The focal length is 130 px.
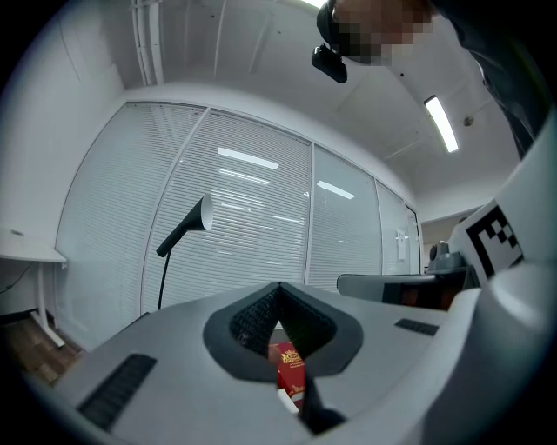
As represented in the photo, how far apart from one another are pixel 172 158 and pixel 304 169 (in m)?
1.052

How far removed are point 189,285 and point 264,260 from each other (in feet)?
1.602

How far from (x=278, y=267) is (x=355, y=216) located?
947mm

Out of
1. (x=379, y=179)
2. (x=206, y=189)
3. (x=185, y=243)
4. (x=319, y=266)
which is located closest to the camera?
(x=185, y=243)

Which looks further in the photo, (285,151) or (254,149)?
(285,151)

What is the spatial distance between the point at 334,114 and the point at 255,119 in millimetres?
1439

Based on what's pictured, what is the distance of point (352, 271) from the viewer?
42.34 inches

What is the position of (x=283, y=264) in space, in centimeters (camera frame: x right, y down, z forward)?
(3.7, 30.0, 86.9)

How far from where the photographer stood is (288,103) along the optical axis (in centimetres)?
127.2

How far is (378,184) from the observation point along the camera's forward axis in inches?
62.50

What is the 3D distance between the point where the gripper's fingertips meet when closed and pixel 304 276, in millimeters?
882

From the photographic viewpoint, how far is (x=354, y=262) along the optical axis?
1104 millimetres

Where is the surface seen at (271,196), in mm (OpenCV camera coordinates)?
(-49, -174, 943)

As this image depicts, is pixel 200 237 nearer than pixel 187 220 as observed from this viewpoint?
No

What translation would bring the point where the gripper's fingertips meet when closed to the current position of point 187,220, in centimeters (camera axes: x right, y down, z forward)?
(-34.8, -5.5, 33.0)

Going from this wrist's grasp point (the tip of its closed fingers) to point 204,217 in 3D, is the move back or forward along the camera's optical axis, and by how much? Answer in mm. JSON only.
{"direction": "forward", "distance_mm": 354}

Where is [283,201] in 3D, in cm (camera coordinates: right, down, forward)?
(4.1, -14.6, 97.0)

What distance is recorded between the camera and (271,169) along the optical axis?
0.995 meters

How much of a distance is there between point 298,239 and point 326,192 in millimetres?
532

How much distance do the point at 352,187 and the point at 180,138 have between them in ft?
5.510

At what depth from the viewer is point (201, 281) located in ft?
2.216

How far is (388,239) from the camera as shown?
1.423 m

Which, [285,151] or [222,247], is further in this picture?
[285,151]

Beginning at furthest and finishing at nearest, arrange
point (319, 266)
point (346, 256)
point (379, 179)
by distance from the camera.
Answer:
point (379, 179) → point (346, 256) → point (319, 266)

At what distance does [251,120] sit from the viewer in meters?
1.032

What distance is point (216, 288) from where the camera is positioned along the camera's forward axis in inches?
27.37

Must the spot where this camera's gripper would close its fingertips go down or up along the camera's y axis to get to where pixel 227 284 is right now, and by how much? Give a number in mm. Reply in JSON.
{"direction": "down", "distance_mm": 335}
